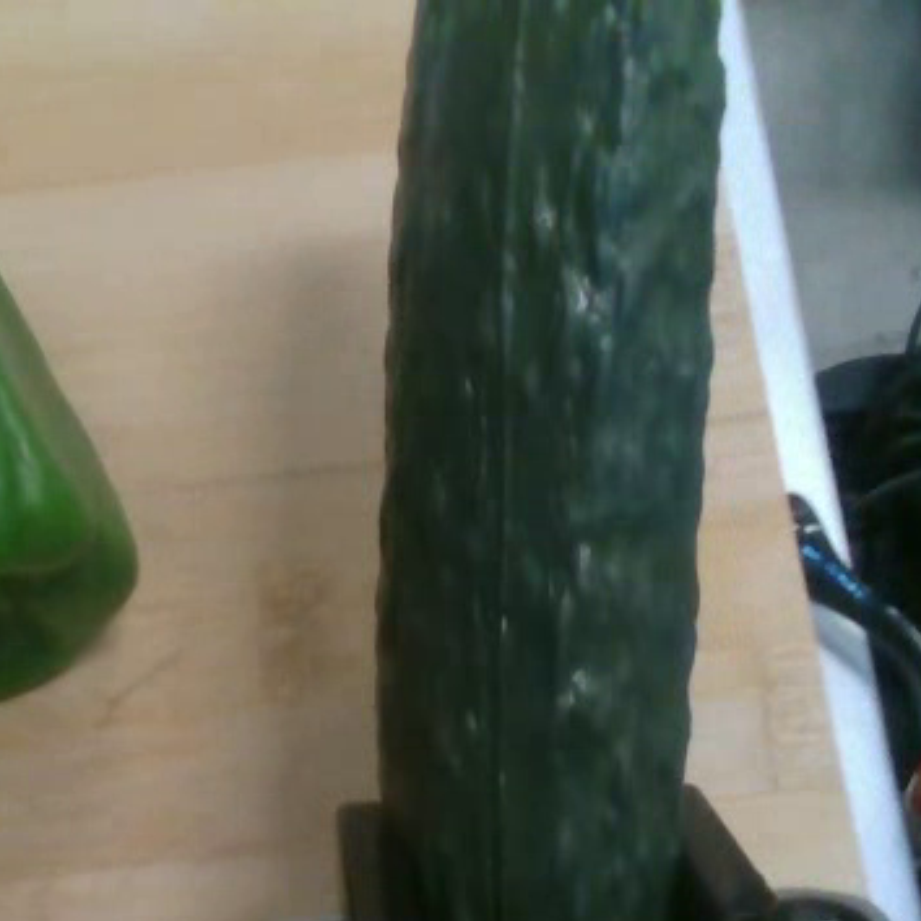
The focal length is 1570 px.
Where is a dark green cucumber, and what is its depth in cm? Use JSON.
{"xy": [563, 118], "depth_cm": 15.2}
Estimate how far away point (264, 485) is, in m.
0.270
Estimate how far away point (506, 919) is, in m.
0.155
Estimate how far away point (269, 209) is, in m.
0.280
